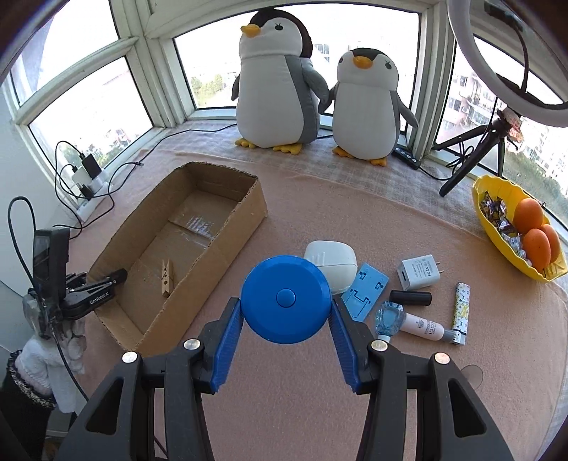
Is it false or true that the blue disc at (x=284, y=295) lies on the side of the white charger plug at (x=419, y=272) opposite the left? False.
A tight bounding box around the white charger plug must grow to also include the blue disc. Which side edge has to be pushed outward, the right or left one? Left.
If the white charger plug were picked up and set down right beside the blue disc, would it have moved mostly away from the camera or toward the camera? Toward the camera.
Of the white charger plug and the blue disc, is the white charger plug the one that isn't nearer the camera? Yes.
